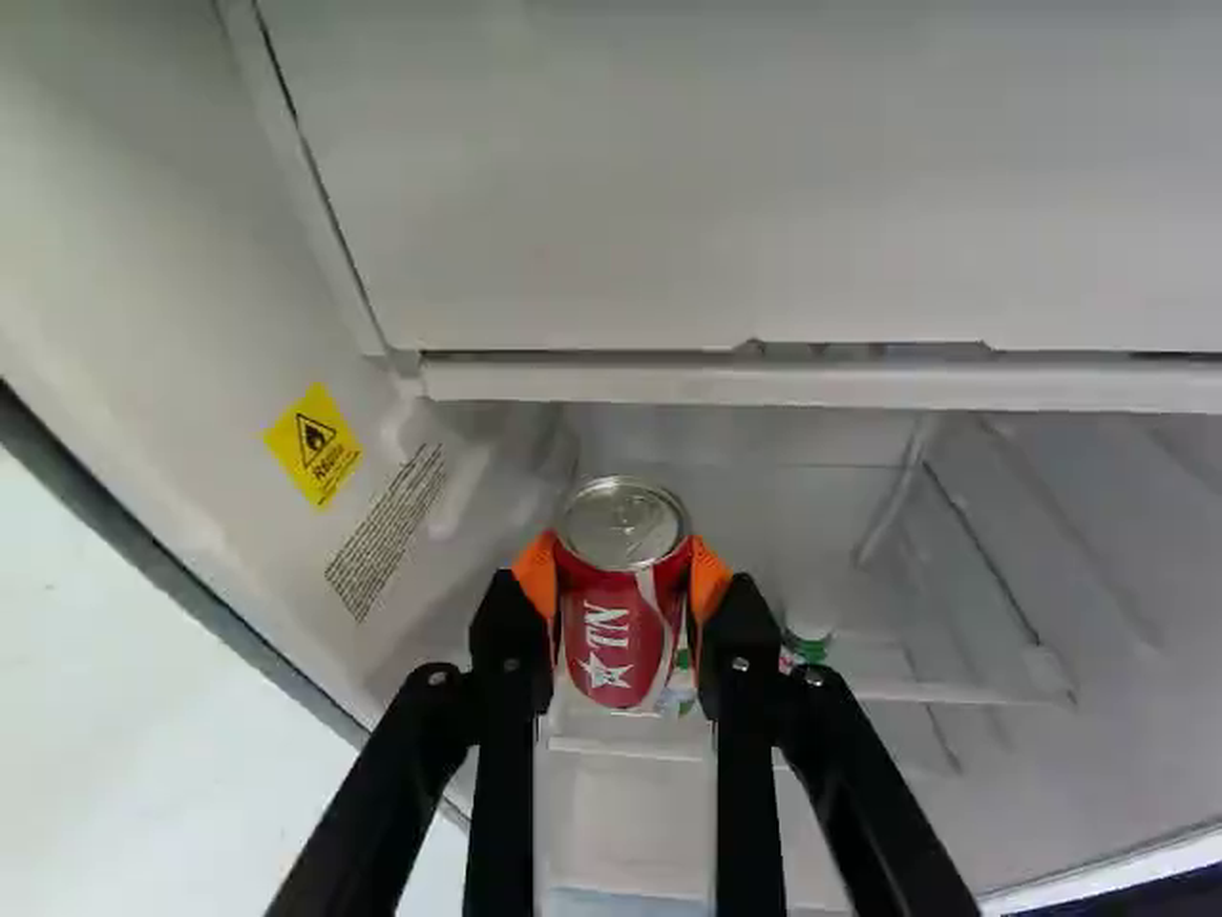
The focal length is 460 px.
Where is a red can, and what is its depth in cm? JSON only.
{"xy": [625, 530], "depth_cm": 19.1}
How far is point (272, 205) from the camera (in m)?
0.132
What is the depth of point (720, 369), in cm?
16.8
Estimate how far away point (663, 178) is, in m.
0.125
